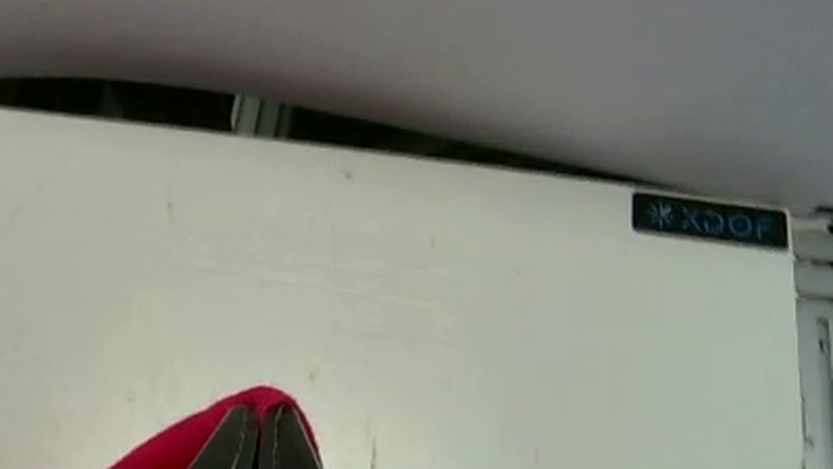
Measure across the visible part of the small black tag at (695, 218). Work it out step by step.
Physical size: about 11.1 cm
Edge pixels: (634, 210), (786, 231)
Size in the image = sqrt((786 - 634)^2 + (231 - 210)^2) = 153 px
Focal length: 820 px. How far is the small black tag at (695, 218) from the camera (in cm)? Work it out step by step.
Depth = focal length * physical size / size in the image = 820 * 11.1 / 153 = 59.5 cm
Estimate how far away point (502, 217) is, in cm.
59.5
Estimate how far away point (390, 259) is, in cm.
58.4
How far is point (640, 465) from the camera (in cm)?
53.0
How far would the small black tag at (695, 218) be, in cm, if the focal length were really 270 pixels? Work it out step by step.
Depth = focal length * physical size / size in the image = 270 * 11.1 / 153 = 19.6 cm
